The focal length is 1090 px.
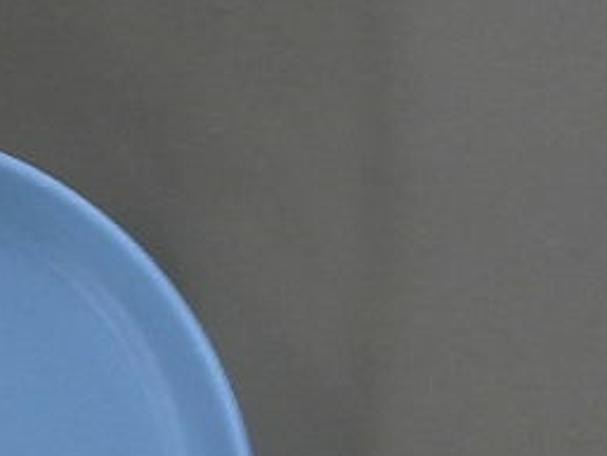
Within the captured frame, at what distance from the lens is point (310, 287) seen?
29.9 centimetres

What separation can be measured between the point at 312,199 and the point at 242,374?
51 millimetres

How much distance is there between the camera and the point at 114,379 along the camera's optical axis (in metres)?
0.292

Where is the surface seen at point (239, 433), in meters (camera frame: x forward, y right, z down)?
(0.274, -0.016, 0.050)

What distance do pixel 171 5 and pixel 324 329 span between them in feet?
0.316

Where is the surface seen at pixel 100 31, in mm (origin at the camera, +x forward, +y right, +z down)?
(291, -55, -53)

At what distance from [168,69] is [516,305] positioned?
111mm

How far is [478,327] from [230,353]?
0.066 metres

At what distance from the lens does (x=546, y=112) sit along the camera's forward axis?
0.298m

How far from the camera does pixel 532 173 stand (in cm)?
30.0

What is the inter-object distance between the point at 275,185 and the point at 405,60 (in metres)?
0.048

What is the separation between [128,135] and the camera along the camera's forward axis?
11.55 inches

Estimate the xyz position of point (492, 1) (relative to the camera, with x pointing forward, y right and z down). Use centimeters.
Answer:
(29.6, 5.0, -6.0)

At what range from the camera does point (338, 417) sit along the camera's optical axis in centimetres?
30.2

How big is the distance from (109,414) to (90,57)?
96 millimetres

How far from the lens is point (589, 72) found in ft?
0.978

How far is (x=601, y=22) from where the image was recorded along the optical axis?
0.975 feet

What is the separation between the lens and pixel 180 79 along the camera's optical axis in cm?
29.3
